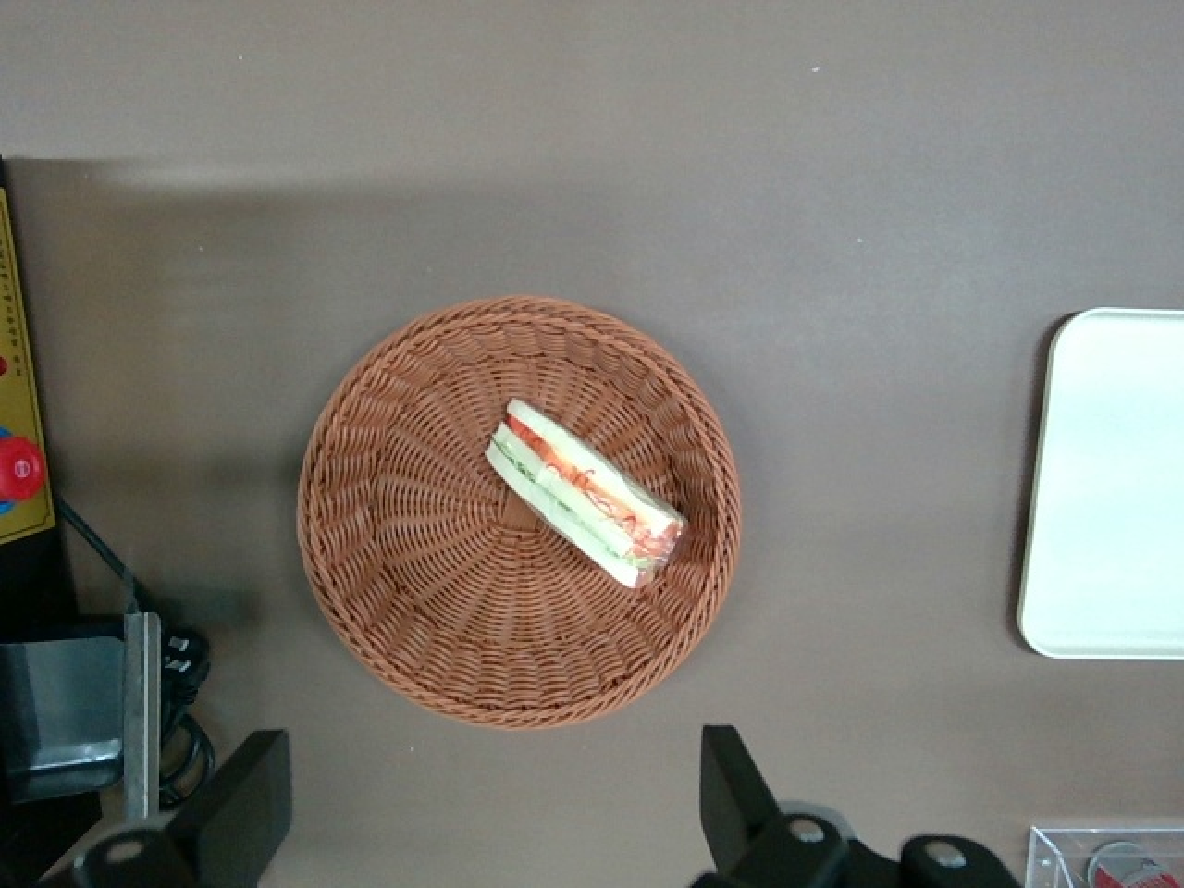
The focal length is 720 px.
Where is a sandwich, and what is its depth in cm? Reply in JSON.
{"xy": [583, 493], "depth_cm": 43.3}
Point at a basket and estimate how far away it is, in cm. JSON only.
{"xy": [428, 557], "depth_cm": 51.5}
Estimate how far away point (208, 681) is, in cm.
53.8
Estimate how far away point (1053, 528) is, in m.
0.541
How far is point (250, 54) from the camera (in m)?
0.483
